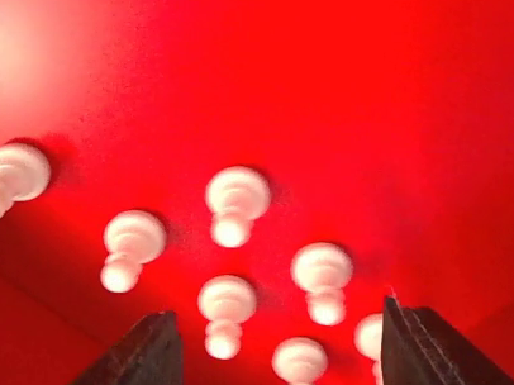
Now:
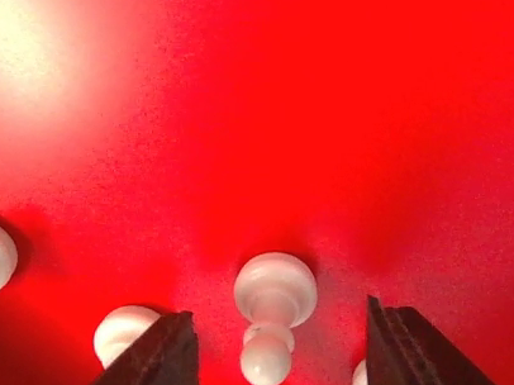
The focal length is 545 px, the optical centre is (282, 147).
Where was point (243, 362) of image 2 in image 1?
[216, 228]
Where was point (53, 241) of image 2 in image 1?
[77, 161]
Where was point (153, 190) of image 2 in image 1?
[150, 121]
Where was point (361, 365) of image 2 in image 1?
[299, 250]
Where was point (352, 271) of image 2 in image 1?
[290, 178]
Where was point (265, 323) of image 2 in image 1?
[230, 207]
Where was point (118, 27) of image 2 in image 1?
[127, 6]
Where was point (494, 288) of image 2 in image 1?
[389, 188]
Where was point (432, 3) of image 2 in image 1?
out of view
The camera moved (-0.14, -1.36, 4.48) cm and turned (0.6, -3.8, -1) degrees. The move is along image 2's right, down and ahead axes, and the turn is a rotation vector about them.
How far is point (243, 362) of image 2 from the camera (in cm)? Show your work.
In image 1: (216, 228)
Lens distortion: small
With the camera's turn undone = (216, 228) rotated by (-0.6, 3.8, 1) degrees = (251, 233)
Shift in y = 233 - 362 = -129 px
Pixels from centre = 233 - 147 = 86 px
Depth = (focal length × move down - pixels from centre × move ahead) / shift = (545 × (-1.36) - 86 × 4.48) / (-129) = (-741.2 - 385.28) / (-129) = -1126.48 / (-129) = 8.7 cm
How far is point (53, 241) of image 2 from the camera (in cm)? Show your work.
In image 1: (77, 161)
Lens distortion: small
With the camera's turn undone = (77, 161) rotated by (-0.6, 3.8, 1) degrees = (117, 163)
Shift in y = 163 - 241 = -78 px
Pixels from centre = 163 - 147 = 16 px
Depth = (focal length × move down - pixels from centre × move ahead) / shift = (545 × (-1.36) - 16 × 4.48) / (-78) = (-741.2 - 71.68) / (-78) = -812.88 / (-78) = 10.4 cm
